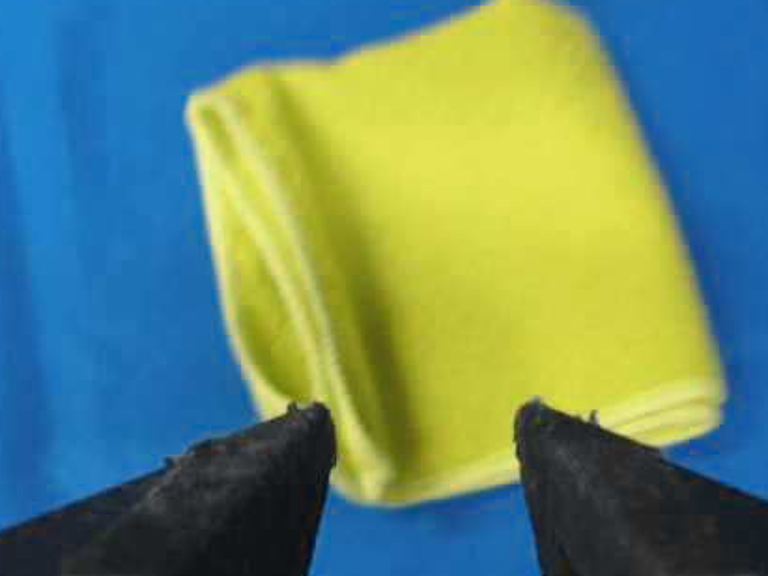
**Question:** I'm wondering whether the towel is less wide than 70 mm. Yes or no?
**Answer:** no

**Question:** what is distance of the towel to the camera
**Answer:** about 381 mm

